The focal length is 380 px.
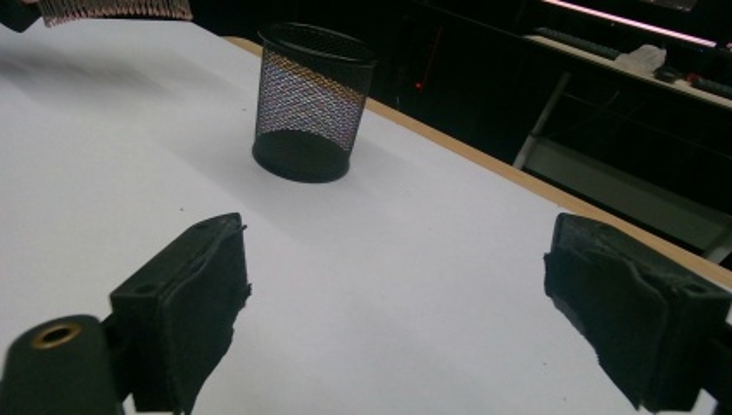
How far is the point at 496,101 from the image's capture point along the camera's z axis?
5.227 ft

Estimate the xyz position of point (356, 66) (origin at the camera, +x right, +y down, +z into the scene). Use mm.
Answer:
(-6, -94, 249)

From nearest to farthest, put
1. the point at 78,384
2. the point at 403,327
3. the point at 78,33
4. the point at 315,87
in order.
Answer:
1. the point at 78,384
2. the point at 403,327
3. the point at 315,87
4. the point at 78,33

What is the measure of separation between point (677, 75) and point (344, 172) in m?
1.22

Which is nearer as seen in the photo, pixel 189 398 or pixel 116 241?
pixel 189 398

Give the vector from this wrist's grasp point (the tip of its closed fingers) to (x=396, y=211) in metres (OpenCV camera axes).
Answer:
(0.015, -0.003, 0.178)

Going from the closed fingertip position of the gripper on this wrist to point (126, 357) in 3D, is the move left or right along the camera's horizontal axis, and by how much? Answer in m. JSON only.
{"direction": "left", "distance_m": 0.047}

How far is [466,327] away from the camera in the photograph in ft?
0.69

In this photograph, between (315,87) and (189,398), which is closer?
(189,398)

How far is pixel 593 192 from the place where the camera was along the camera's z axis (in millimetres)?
1548

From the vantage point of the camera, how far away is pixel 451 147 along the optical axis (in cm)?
48.9

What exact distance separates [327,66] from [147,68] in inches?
10.59

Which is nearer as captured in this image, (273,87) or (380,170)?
(273,87)

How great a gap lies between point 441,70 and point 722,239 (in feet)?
4.47

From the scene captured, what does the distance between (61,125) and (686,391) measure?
1.191 feet

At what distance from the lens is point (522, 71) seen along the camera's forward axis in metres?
1.52

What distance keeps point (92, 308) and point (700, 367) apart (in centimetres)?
20.6

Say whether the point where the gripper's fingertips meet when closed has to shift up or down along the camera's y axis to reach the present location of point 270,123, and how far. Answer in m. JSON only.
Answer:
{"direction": "up", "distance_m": 0.068}

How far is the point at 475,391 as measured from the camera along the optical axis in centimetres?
17.9

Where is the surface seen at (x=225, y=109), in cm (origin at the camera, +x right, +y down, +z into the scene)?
(-13.7, -9.5, 36.5)

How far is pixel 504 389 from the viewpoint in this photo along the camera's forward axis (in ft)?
0.60

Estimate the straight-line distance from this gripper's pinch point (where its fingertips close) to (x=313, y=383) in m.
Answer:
0.09

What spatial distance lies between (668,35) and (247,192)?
1.55m

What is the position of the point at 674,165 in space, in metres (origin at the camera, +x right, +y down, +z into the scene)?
(1.189, -0.163, 1.433)

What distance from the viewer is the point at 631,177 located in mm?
1466

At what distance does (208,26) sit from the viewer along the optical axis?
4.308ft

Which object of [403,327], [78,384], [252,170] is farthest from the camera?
[252,170]
